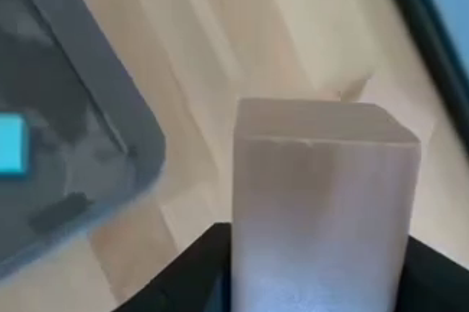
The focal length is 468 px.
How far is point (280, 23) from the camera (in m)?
0.349
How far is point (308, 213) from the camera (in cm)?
7.5
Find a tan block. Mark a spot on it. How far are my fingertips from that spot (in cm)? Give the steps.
Where the fingertips would meet: at (293, 254), depth ≈ 10.9 cm
Tan block: at (322, 263), depth ≈ 7.8 cm
Ahead = object depth − fingertip depth = 7.8 − 10.9 = -3.1 cm
Right of the fingertips ≈ 0.2 cm
Down from the fingertips ≈ -0.4 cm
Total distance = √(ahead² + right² + down²) = √((-3.1)² + 0.2² + (-0.4)²) = 3.1 cm
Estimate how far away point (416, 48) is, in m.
0.382
